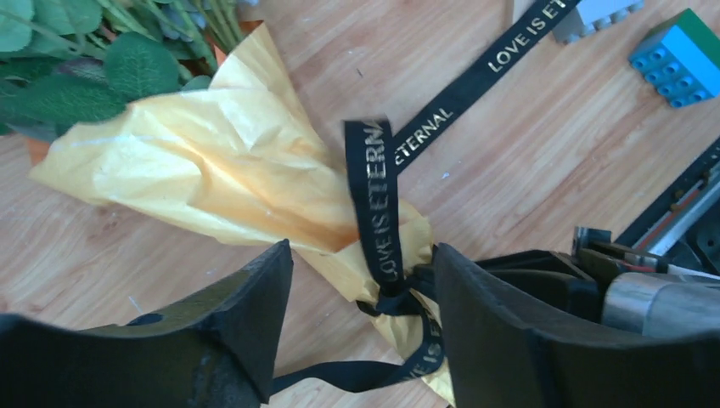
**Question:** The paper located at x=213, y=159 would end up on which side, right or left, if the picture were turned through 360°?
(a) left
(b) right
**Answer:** (a)

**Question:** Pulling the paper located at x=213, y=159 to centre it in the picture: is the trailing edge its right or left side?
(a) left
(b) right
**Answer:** (a)

